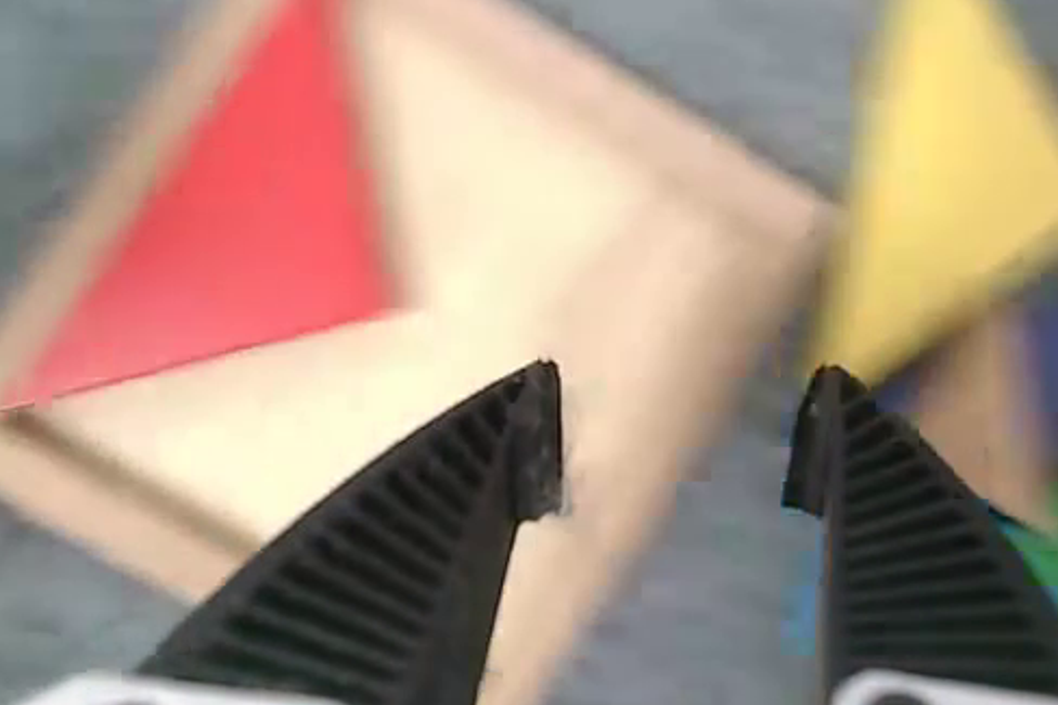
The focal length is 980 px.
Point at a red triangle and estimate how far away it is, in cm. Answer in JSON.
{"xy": [252, 248], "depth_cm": 18.1}
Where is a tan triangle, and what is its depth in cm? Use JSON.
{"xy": [976, 402], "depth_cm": 18.3}
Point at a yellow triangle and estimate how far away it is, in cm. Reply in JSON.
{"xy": [976, 185], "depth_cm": 19.1}
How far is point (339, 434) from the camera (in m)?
0.189
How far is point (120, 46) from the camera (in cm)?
19.1
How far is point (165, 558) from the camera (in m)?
0.178
